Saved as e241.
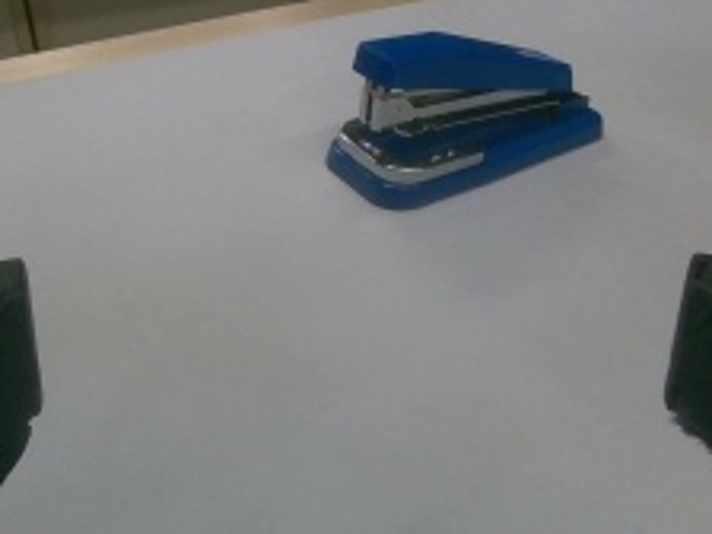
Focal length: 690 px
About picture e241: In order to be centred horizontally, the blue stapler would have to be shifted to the left.
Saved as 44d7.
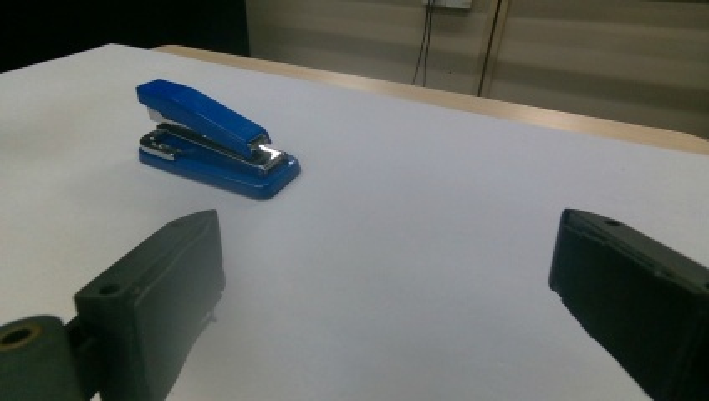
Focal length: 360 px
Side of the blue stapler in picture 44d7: left.
